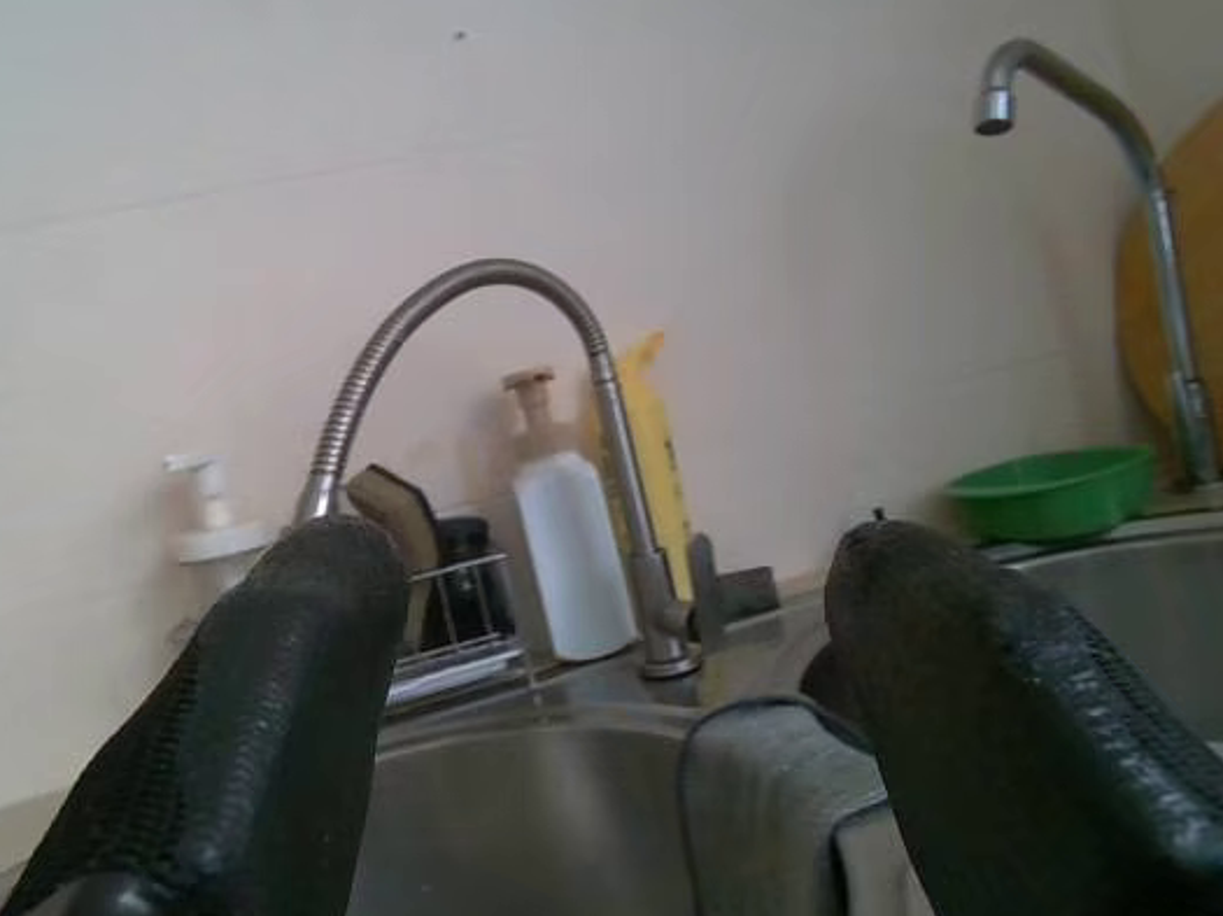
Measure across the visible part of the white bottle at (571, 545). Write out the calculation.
Real size ~ 19.0 cm
Edge pixels: (526, 370), (600, 655)
Size in the image = sqrt((600 - 526)**2 + (655 - 370)**2) = 294 px
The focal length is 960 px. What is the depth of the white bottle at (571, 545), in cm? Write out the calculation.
Distance from the camera = focal length * real size / size in the image = 960 * 19.0 / 294 = 62.0 cm
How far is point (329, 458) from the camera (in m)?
0.440
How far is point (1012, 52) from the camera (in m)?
0.637
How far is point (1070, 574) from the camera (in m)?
0.636
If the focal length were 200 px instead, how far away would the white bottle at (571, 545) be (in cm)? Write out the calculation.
Distance from the camera = focal length * real size / size in the image = 200 * 19.0 / 294 = 12.9 cm
